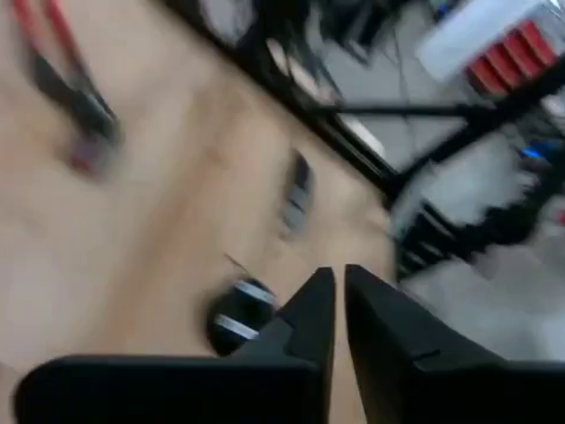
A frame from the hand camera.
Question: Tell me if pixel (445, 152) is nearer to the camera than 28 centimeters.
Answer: no

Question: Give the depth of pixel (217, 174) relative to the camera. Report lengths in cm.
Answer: about 46.3 centimeters

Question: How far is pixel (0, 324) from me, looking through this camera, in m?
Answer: about 0.252 meters

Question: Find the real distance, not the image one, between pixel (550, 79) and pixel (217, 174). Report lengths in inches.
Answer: about 21.1 inches

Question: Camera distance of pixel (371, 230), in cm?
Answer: about 64.4 centimeters

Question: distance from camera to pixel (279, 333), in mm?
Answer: about 66 millimeters

